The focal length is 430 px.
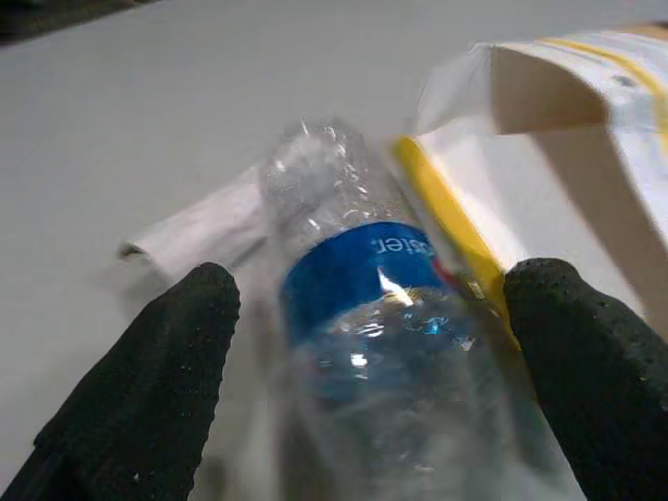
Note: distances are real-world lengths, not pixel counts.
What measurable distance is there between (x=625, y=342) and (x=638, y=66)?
10.6cm

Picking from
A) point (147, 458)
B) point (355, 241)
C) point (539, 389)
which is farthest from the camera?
point (355, 241)

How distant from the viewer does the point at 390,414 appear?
0.309 ft

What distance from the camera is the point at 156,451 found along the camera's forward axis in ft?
0.21

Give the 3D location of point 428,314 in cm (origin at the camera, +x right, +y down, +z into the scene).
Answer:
(2.1, 1.5, 10.0)

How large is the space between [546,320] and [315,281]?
0.06 m

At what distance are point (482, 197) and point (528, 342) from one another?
73 millimetres

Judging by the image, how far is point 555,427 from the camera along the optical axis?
7.7 centimetres

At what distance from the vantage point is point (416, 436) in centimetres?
9.3

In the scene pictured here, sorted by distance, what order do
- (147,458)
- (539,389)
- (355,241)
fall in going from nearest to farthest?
(147,458) < (539,389) < (355,241)

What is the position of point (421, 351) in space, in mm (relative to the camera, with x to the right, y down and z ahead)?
(18, 23, 98)

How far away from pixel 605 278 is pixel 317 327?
3.73 inches

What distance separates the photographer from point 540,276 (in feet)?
0.29

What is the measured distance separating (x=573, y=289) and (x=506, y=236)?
0.209ft

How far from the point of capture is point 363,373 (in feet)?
0.32

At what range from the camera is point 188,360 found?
0.07m

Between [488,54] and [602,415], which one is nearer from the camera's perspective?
[602,415]

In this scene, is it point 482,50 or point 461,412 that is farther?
point 482,50

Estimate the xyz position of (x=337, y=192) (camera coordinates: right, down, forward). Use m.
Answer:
(-0.001, -0.018, 0.132)

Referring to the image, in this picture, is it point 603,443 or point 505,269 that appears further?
point 505,269

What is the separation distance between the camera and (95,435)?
5.5 centimetres

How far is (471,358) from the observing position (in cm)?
10.1
